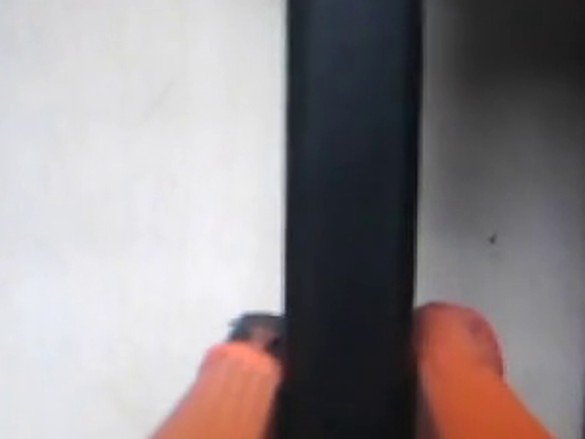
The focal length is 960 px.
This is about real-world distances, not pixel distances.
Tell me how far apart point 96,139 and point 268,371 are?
86 mm

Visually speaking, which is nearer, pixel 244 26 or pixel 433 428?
pixel 433 428

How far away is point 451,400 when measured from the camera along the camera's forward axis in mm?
92

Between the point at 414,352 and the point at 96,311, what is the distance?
9.6 cm

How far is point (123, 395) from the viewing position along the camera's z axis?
189 mm

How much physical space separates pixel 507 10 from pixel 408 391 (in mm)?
75

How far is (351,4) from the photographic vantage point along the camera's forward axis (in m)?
0.092

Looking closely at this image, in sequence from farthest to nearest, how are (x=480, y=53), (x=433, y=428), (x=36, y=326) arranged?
(x=36, y=326), (x=480, y=53), (x=433, y=428)

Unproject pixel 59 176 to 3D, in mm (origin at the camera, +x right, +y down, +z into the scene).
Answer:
(-43, -8, 180)

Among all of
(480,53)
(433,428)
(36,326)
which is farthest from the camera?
(36,326)

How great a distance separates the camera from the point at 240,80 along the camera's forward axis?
0.543 ft

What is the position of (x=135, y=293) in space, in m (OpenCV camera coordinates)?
(-0.029, 0.013, 0.182)

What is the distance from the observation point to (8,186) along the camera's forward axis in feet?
0.600

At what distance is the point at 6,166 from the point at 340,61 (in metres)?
0.106

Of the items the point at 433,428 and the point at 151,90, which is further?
the point at 151,90

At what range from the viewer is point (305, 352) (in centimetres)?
10.0

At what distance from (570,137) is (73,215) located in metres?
0.091

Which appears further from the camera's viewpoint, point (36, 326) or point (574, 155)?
point (36, 326)

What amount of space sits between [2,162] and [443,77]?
83mm

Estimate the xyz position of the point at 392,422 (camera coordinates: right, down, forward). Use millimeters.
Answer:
(9, 19, 91)

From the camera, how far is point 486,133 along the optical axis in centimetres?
15.7

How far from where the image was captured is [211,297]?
0.178m

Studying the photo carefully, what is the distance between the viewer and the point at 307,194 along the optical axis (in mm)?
96
